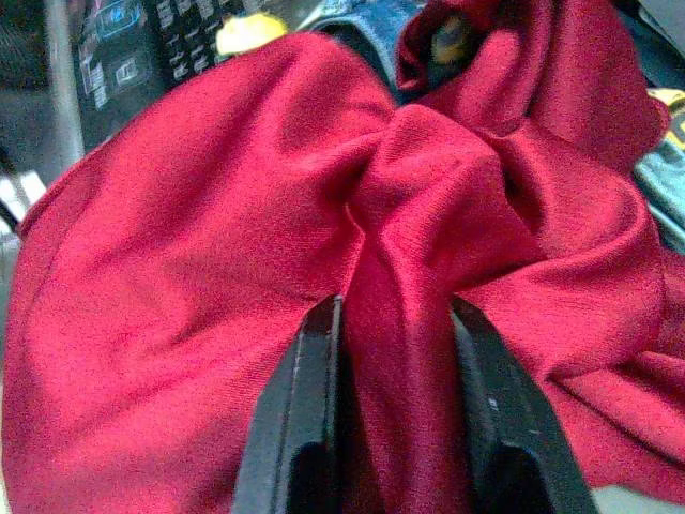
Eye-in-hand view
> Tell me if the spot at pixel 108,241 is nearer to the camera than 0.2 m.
Yes.
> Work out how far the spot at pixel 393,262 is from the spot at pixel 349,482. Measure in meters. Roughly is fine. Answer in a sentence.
It comes to 0.04 m.
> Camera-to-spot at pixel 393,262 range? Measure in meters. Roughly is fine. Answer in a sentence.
I'd say 0.09 m.
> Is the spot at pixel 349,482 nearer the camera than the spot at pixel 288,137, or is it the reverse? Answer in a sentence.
The spot at pixel 349,482 is nearer the lens.
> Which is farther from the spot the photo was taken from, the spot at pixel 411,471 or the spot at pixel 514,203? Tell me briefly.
Farther: the spot at pixel 514,203
